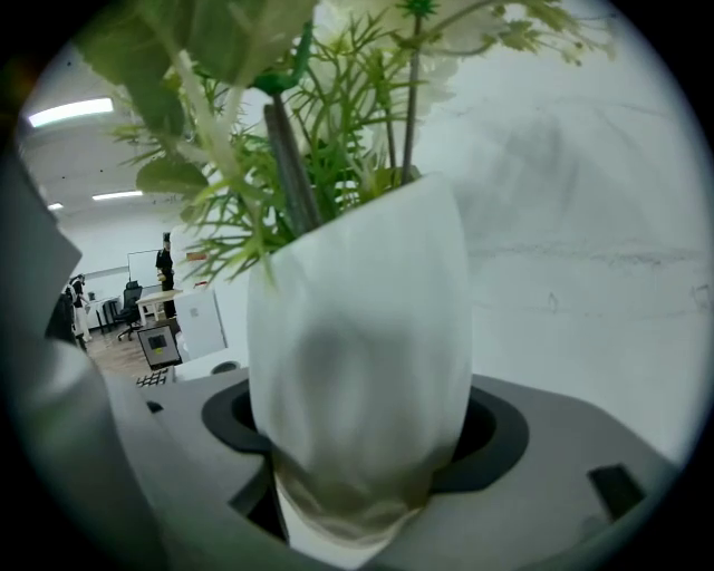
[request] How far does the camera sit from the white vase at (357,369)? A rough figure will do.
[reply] 7 centimeters
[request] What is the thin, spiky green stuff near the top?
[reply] Leafy plant sprigs
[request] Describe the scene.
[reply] A close-up wrist or gripper camera view shows a white vase holding green foliage and pale flowers, between dark gripper parts. A plain white surface with faint marks fills the right side. On the left, a bright room with ceiling lights, a black office chair and tables is visible in the background.
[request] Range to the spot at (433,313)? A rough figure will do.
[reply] 6 centimeters
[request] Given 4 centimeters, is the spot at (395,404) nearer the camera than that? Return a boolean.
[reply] False
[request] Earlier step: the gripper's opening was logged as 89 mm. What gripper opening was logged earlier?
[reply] 89 mm
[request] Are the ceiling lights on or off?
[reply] On
